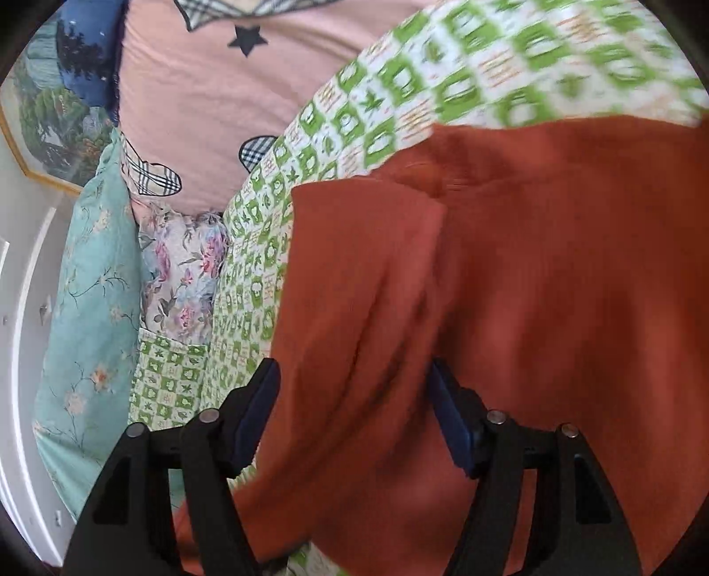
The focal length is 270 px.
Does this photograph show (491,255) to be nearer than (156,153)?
Yes

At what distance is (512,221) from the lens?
0.367 feet

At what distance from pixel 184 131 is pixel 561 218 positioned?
1.574 ft

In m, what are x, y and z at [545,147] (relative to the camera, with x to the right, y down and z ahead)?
(0.095, -0.070, 0.093)

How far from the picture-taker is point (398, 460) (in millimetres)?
112

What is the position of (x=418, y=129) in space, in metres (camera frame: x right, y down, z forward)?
(0.052, -0.125, 0.178)

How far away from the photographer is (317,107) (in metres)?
0.256

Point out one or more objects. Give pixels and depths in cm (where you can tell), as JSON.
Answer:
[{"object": "teal floral pillow", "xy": [89, 288]}, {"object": "garment", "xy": [553, 275], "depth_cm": 9.3}, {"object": "floral cloth", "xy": [181, 262], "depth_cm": 58.1}]

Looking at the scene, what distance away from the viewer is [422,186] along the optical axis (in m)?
0.158

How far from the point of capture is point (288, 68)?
22.7cm

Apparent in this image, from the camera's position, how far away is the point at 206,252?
59.0 cm

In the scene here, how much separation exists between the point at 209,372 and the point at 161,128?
1.656ft

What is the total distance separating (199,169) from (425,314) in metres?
0.502

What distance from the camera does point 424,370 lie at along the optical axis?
0.116 meters

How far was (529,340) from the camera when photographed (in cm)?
9.6

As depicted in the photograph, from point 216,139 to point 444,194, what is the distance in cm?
38.4

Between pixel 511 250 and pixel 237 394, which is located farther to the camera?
pixel 511 250

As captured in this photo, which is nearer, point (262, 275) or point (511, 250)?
point (511, 250)
